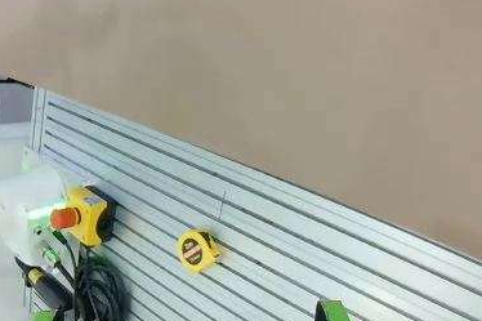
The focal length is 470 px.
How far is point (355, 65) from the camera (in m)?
0.348
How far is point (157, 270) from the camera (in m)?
0.749
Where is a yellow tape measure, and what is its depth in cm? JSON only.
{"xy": [197, 250], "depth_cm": 65.7}
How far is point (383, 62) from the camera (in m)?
0.331
